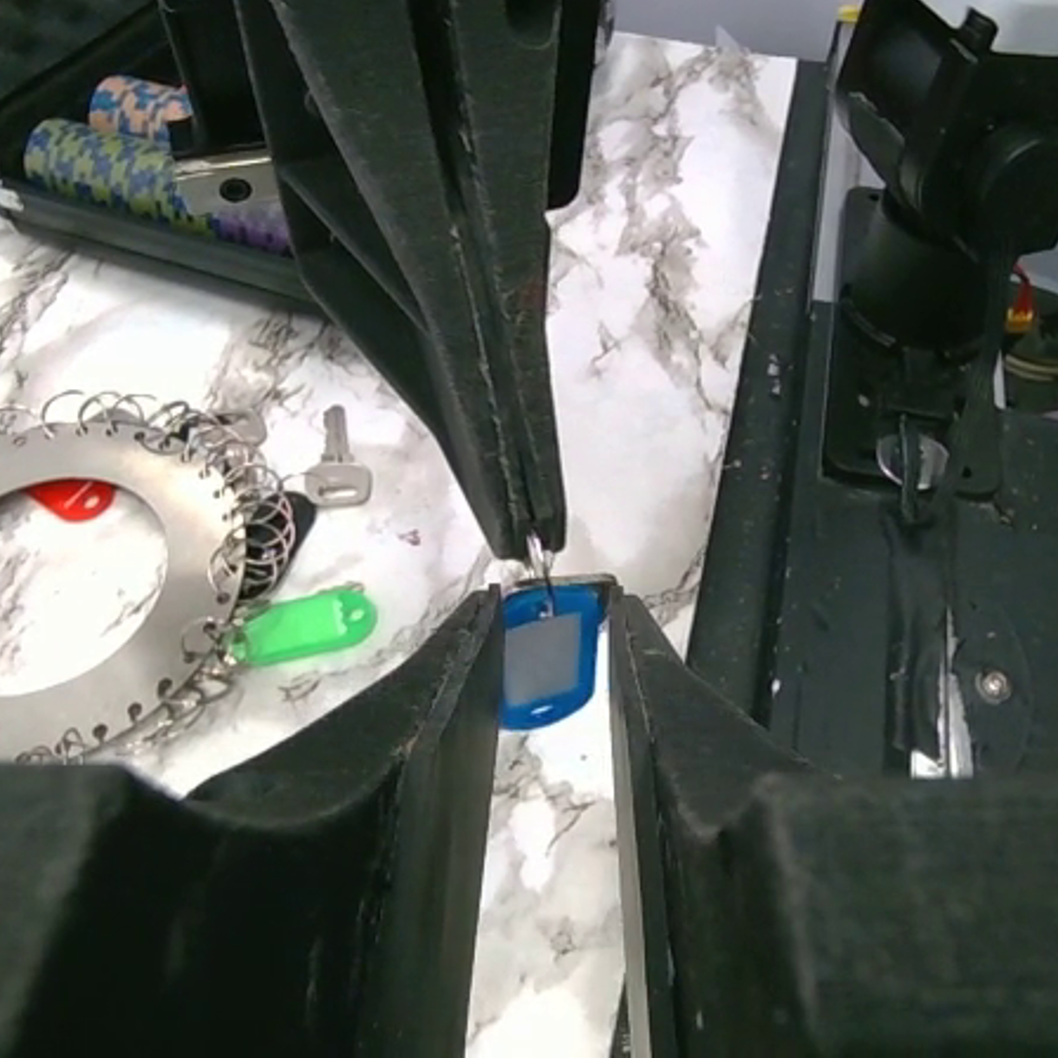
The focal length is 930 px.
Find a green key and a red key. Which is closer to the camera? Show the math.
Green key: pixel (305, 629), depth ≈ 31.4 cm
Red key: pixel (69, 497), depth ≈ 34.6 cm
Comparison: 31.4 < 34.6
Closer to the camera: green key
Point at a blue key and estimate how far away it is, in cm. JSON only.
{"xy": [549, 652], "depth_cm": 16.3}
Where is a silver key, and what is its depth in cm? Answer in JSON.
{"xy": [336, 475], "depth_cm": 36.0}
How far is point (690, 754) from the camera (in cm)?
8.4
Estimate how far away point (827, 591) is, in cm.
34.2
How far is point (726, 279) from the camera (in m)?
0.446
